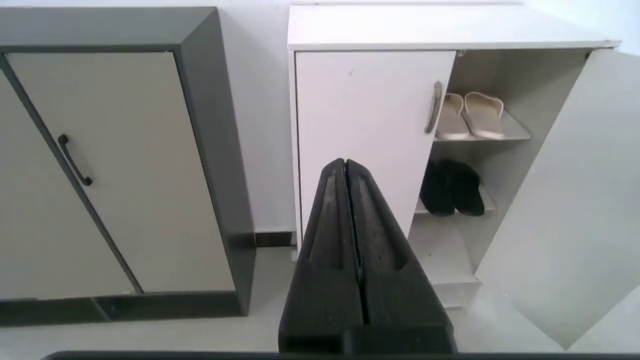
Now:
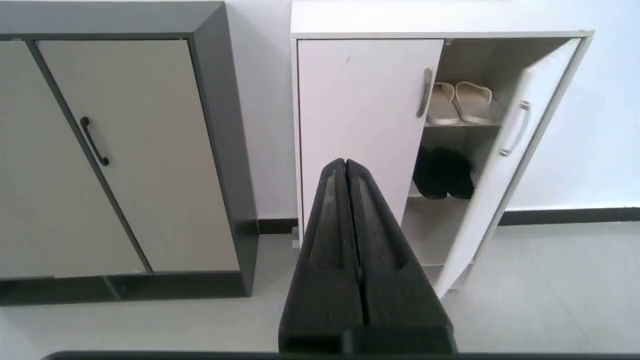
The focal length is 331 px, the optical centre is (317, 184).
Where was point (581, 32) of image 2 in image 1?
[607, 42]
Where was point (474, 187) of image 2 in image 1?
[485, 203]
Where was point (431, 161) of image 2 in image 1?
[439, 177]
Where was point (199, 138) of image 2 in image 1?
[189, 156]
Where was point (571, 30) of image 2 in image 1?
[596, 40]
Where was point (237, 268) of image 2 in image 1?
[232, 287]
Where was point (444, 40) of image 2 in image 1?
[456, 51]
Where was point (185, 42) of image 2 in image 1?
[171, 54]
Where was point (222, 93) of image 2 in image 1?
[214, 106]
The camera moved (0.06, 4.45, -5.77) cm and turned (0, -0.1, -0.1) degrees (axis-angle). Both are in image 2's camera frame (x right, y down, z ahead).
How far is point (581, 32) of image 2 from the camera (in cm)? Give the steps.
In image 1: (607, 42)
Lens distortion: small
Corrected for the turn = (607, 42) rotated by (0, 0.1, 0.1) degrees = (608, 42)
Parallax in x = 608 − 581 = 27 px
Pixels from centre = 608 − 317 = 291 px
Depth = (focal length × move right − pixels from centre × move ahead) ÷ parallax = (331 × 0.06 − 291 × (-5.77)) ÷ 27 = (19.86 − (-1679.07)) ÷ 27 = 1698.93 ÷ 27 = 62.9 cm
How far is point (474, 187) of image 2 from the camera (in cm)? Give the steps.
In image 1: (485, 203)
Lens distortion: small
Corrected for the turn = (485, 203) rotated by (0, 0.1, 0.1) degrees = (486, 203)
Parallax in y = 203 − 187 = 16 px
Pixels from centre = 203 − 184 = 19 px
Depth = (focal length × move down − pixels from centre × move ahead) ÷ parallax = (331 × 4.45 − 19 × (-5.77)) ÷ 16 = (1472.95 − (-109.63)) ÷ 16 = 1582.58 ÷ 16 = 98.9 cm
